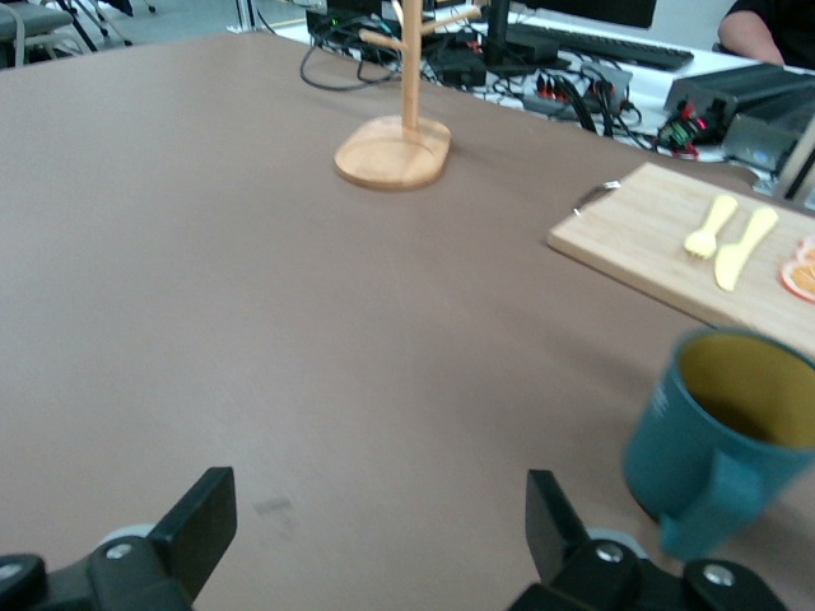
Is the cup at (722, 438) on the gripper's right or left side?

right

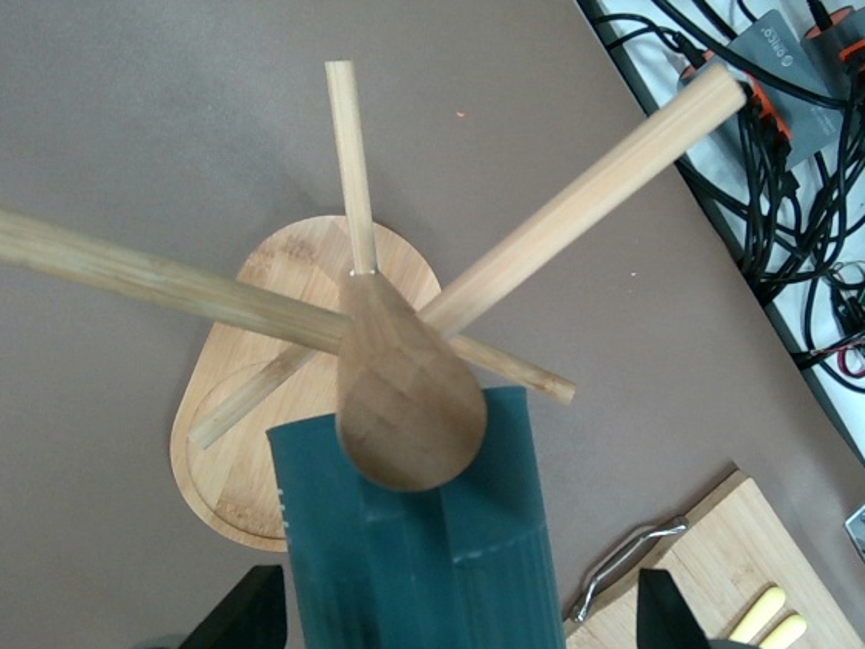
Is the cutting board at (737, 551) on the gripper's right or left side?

right

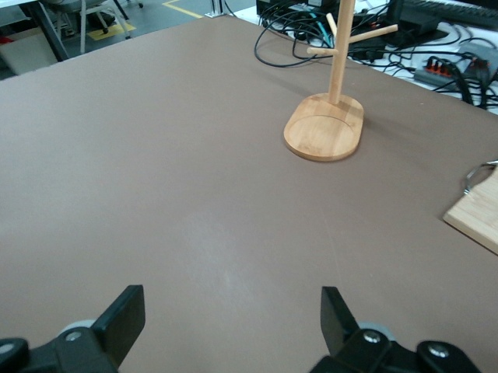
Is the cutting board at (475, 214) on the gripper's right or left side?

right

